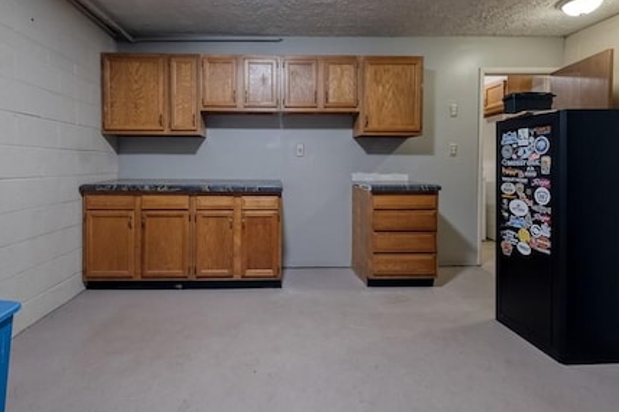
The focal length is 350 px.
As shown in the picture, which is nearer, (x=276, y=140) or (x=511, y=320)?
(x=511, y=320)

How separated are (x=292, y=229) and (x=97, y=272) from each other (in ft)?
6.38

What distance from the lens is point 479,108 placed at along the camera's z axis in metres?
4.01

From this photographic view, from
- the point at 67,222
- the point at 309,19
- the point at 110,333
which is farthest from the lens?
the point at 309,19

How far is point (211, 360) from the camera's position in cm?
205

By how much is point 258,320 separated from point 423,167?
8.29 feet

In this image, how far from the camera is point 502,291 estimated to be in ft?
8.78

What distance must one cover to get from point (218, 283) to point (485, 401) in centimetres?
222

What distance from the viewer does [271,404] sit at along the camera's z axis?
172cm

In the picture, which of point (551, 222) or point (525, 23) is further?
point (525, 23)

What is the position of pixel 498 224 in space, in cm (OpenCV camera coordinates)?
(134, 11, 267)

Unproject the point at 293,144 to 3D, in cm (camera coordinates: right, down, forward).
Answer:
(-20, -70, 385)

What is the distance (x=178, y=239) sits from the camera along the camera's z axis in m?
3.15

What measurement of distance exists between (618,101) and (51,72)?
194 inches

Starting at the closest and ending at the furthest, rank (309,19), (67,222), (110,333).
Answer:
(110,333) → (67,222) → (309,19)

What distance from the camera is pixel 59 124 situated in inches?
101

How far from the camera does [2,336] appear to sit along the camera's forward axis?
4.78 ft

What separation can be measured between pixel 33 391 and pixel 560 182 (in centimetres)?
301

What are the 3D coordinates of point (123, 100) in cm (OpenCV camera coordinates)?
(-187, -107, 325)

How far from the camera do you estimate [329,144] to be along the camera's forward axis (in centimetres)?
389

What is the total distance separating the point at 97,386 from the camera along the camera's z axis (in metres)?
1.77

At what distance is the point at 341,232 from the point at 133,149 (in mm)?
2480

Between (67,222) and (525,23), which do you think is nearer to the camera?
(67,222)
